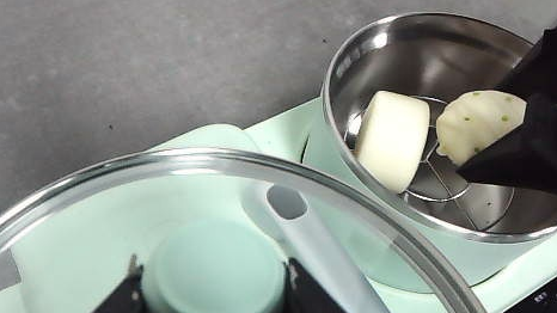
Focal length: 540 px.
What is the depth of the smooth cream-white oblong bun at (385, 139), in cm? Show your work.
Physical size: about 3.8 cm
Edges: (358, 132), (422, 150)
Size in the image = sqrt((422 - 358)^2 + (150 - 132)^2) = 66 px
Depth = focal length * physical size / size in the image = 540 * 3.8 / 66 = 31.1 cm
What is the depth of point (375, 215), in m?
0.18
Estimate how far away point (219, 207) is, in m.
0.19
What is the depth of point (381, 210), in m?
0.18
